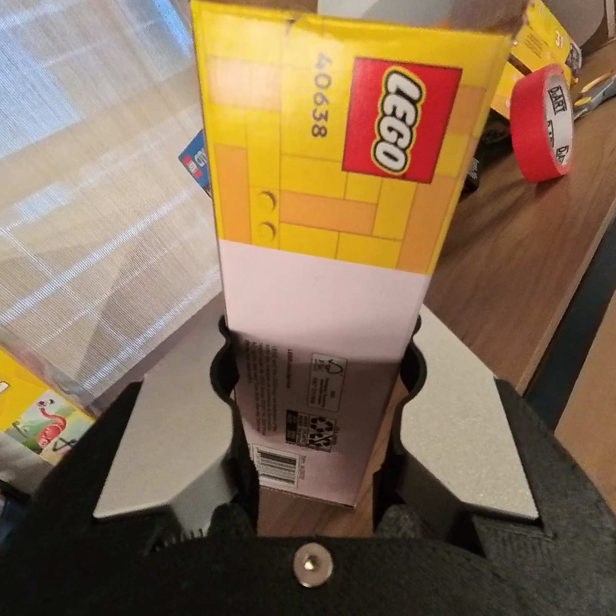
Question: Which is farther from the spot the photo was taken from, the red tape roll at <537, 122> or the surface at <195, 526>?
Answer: the red tape roll at <537, 122>

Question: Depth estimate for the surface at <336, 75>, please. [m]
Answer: 0.067 meters

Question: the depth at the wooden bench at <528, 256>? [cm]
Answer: 25.6 centimeters

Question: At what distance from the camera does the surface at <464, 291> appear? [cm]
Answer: 26.4 centimeters

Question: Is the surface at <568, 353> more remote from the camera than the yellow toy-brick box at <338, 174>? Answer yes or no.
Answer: yes

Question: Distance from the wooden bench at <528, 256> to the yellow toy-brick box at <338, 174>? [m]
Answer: 0.244 meters

